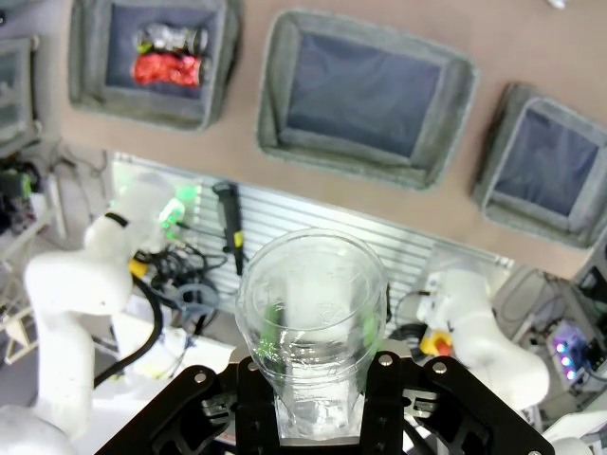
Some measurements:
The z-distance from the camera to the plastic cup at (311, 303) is 10.8 cm.
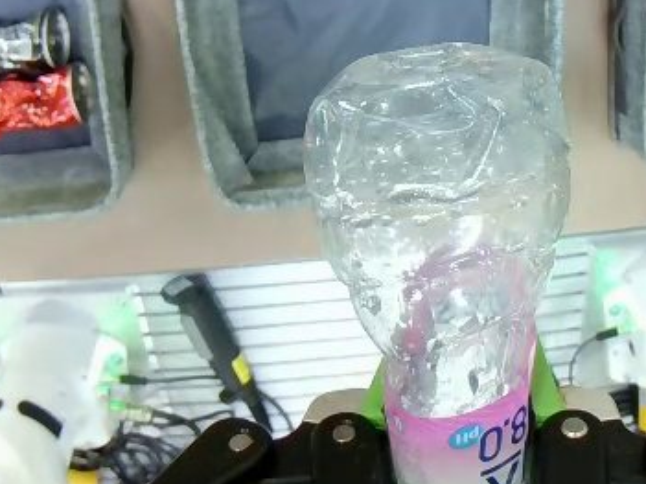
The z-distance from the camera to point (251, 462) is 10.5 cm.
